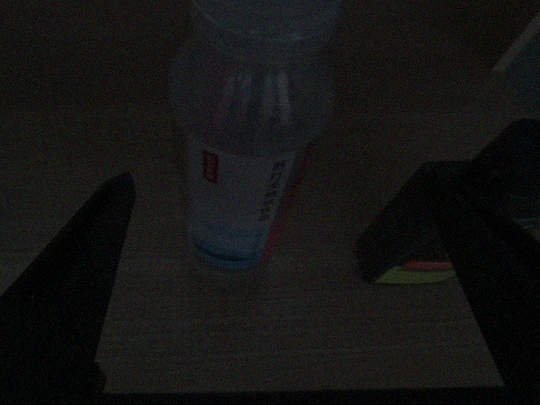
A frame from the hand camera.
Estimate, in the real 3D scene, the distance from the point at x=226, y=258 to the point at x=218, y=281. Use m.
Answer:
0.045m
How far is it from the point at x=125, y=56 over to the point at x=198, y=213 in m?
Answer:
0.263m
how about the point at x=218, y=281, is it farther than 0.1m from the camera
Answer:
yep
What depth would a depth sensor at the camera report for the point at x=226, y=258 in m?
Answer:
0.195m
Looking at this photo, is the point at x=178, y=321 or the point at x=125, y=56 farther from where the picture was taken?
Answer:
the point at x=125, y=56
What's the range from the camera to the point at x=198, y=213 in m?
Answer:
0.164m
